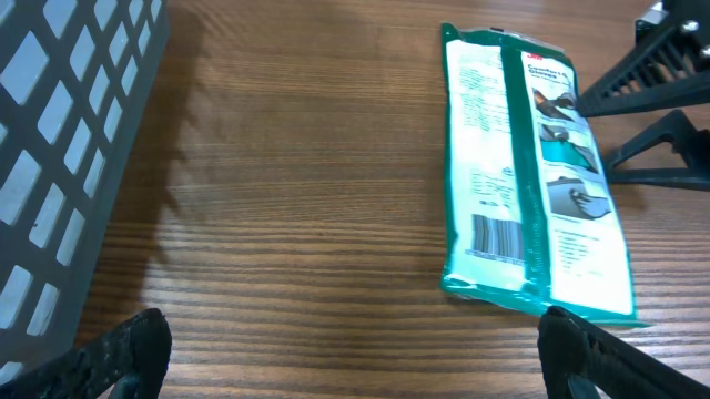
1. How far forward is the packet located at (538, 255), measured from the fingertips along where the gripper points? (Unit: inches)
~5.0 in
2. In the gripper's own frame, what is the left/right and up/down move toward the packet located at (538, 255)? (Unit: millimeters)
120 mm to the right and 65 mm down
